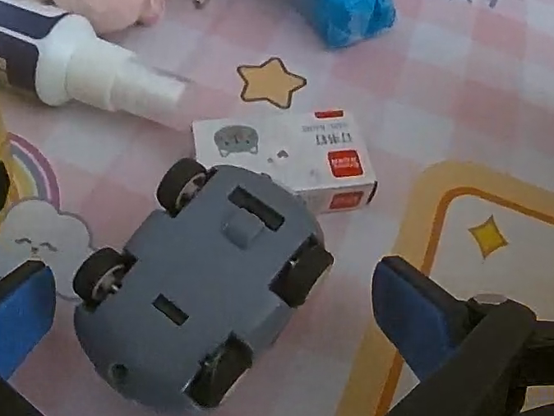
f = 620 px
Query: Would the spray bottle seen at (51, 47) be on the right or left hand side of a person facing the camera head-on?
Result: Right.
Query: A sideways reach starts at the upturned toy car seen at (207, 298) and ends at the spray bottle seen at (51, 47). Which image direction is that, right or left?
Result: Left.
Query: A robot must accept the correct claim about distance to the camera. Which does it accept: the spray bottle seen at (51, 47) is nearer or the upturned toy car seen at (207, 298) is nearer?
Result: The upturned toy car is nearer.
